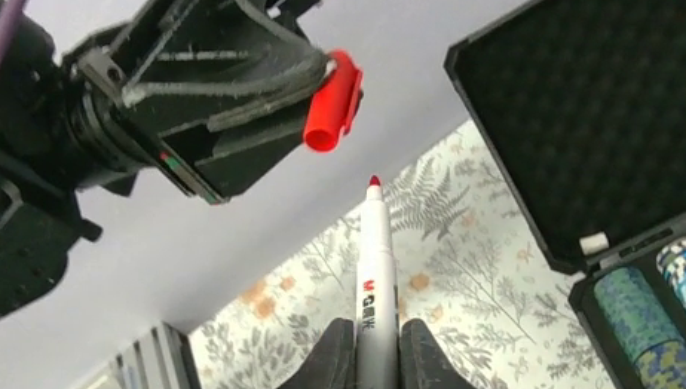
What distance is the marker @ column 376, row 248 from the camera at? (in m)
0.165 m
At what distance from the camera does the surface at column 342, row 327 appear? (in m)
0.135 m
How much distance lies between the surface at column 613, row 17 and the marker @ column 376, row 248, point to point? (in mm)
426 mm
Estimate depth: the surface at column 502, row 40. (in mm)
523 mm
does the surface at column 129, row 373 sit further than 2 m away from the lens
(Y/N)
N
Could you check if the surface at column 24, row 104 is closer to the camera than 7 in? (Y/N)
N
